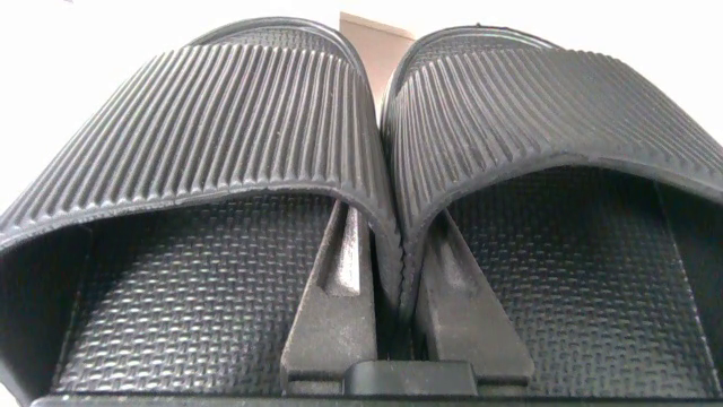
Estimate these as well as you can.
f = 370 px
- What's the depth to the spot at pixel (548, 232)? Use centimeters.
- 10.9 cm
